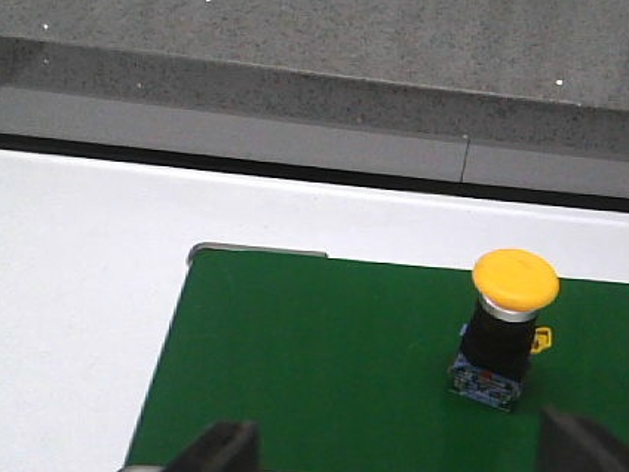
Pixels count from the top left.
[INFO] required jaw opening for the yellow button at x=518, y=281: 3.8 cm
